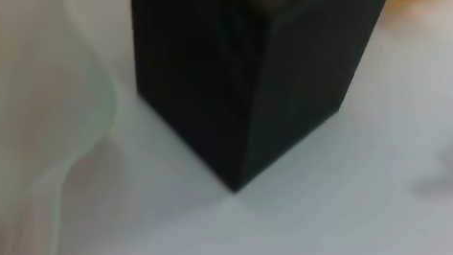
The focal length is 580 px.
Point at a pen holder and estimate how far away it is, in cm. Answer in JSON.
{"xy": [246, 50], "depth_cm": 18.4}
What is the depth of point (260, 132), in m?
0.224
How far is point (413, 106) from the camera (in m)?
0.286
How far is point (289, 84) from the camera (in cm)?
21.3
